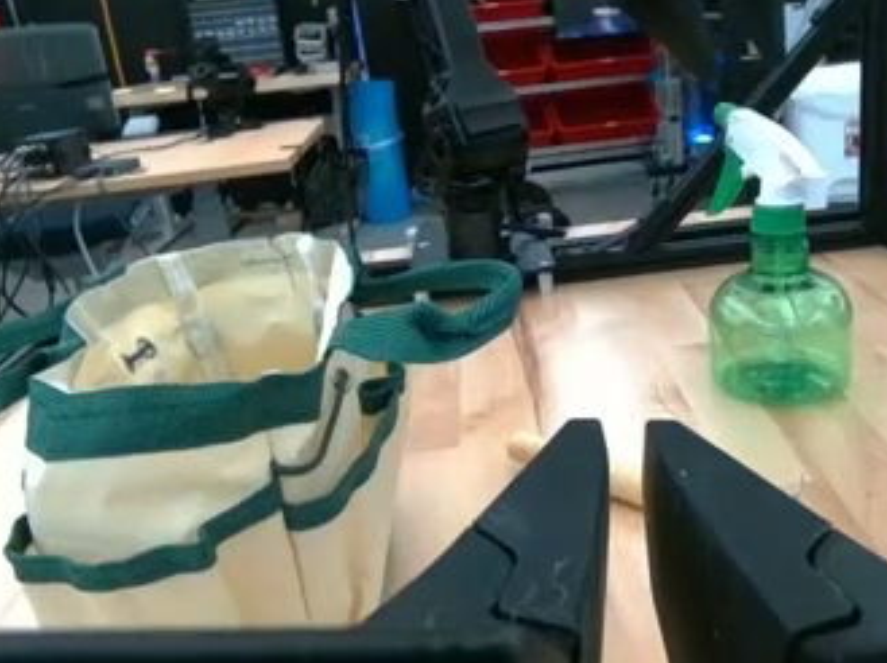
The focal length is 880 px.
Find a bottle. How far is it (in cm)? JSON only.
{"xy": [777, 308], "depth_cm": 50.1}
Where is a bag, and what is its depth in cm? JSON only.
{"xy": [214, 400], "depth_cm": 25.6}
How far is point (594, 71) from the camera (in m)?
4.462
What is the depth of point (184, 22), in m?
4.305
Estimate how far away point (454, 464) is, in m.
0.489
